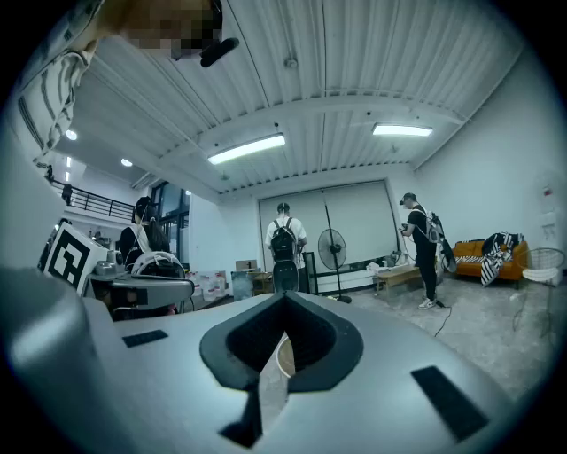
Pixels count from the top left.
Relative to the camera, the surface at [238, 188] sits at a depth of 340 centimetres.
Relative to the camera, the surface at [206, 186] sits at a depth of 299 centimetres.
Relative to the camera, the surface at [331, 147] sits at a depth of 226 centimetres.
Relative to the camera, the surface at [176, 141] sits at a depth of 152 centimetres.
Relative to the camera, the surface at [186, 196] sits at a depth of 431 centimetres.
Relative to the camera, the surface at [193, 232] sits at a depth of 359 centimetres.
